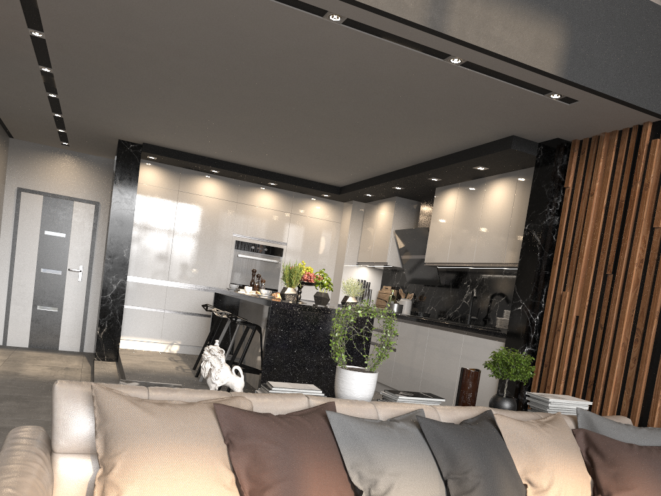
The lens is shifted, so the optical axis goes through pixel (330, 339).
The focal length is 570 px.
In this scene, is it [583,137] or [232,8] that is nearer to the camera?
[232,8]

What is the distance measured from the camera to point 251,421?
6.60 feet

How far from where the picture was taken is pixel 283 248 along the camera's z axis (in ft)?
24.9

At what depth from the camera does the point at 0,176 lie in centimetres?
679

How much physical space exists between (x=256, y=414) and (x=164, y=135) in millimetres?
4754

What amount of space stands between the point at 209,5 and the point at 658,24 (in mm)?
2648

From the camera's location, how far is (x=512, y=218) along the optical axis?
488 cm

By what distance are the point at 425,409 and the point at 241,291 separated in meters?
3.42

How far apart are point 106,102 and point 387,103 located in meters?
2.60

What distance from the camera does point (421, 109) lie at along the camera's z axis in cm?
401

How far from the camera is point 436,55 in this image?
314cm

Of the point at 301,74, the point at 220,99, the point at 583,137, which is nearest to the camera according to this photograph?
the point at 301,74

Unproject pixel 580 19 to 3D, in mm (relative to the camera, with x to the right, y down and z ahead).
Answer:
(1405, -1799, 3174)

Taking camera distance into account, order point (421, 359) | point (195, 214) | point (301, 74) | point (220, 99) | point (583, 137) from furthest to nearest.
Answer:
1. point (195, 214)
2. point (421, 359)
3. point (220, 99)
4. point (583, 137)
5. point (301, 74)

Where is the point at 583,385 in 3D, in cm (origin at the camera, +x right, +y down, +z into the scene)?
(176, 32, 393)

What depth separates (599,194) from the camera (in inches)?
156

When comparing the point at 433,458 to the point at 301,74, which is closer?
the point at 433,458

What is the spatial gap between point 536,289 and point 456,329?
0.99m

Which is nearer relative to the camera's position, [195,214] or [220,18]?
[220,18]

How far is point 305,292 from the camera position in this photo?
25.5ft

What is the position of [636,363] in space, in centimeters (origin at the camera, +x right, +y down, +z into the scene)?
(193, 15, 357)

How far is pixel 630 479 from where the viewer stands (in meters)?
2.53

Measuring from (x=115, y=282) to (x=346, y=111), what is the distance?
360 centimetres
